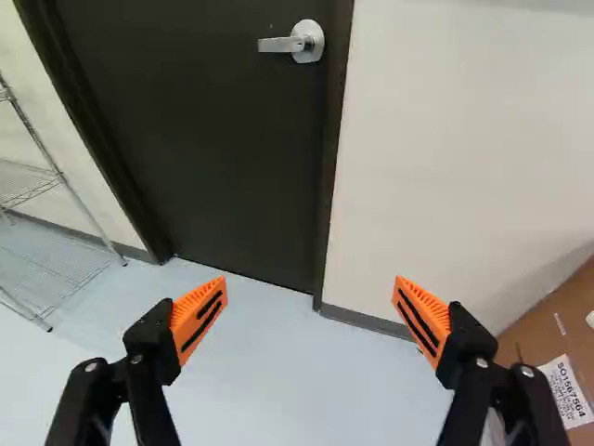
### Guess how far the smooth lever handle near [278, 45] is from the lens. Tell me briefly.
In this image, the depth of the smooth lever handle near [278, 45] is roughly 46.9 centimetres.

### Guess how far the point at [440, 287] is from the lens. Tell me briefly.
In this image, the depth of the point at [440, 287] is roughly 73.5 centimetres.

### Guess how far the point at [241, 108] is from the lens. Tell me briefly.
In this image, the depth of the point at [241, 108] is roughly 64.3 centimetres.

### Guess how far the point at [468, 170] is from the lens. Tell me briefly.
In this image, the depth of the point at [468, 170] is roughly 50.0 centimetres.

